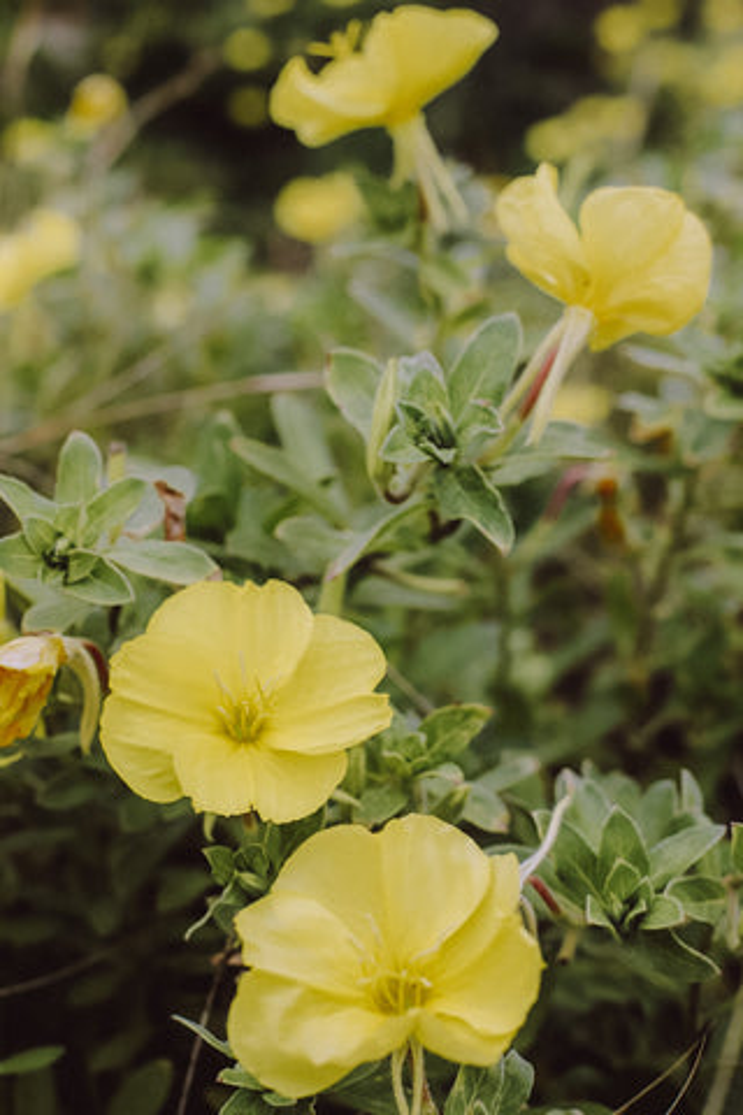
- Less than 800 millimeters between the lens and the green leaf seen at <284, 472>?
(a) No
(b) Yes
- b
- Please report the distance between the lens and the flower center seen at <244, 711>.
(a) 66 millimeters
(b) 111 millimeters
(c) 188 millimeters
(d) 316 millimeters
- d
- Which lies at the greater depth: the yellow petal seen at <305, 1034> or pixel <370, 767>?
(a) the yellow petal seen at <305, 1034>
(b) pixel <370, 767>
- b
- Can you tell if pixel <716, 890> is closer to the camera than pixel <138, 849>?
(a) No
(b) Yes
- b
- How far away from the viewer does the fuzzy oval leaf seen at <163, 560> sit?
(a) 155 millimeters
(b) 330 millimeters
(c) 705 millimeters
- b
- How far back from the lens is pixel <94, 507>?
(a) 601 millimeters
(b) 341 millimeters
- b
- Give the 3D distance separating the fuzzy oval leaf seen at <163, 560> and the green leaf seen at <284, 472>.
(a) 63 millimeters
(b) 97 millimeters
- a
